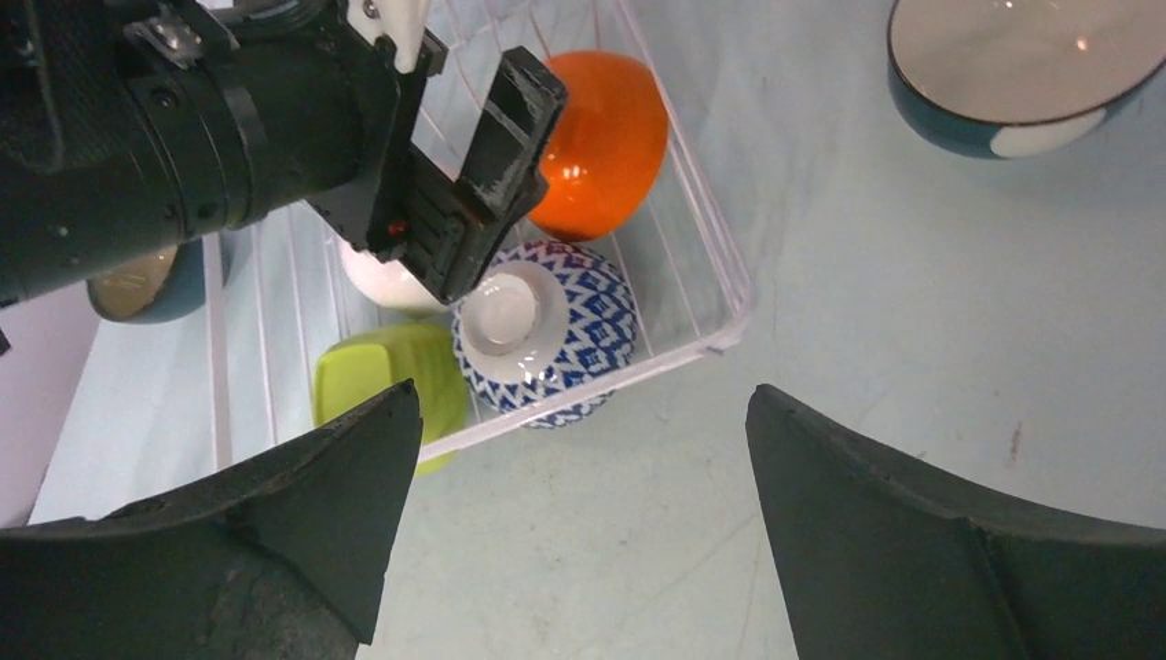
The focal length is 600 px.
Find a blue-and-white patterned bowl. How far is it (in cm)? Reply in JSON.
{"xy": [545, 322], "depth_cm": 31.4}
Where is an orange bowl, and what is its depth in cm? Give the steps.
Position in the image: (601, 164)
Edges: (592, 238), (612, 53)
Apparent size = √((612 - 592)² + (238 - 53)²) = 186 px
True size ≈ 10.4 cm
Depth = focal length × true size / apparent size = 600 × 10.4 / 186 = 33.5 cm
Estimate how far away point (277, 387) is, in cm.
48.5
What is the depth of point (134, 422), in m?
0.547
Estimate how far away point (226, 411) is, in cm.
36.2
